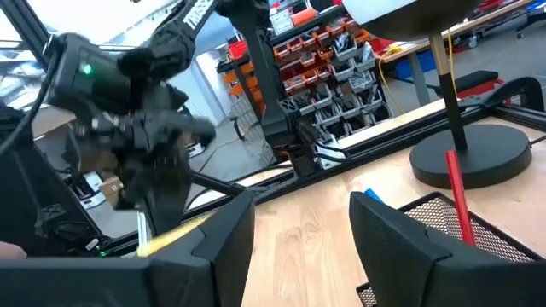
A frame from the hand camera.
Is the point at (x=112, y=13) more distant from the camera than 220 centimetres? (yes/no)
Yes.
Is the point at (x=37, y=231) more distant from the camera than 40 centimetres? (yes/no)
Yes.
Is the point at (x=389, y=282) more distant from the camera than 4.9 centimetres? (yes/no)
Yes.
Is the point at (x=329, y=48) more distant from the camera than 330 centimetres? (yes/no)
No.
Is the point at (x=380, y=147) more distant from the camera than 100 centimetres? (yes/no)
No.
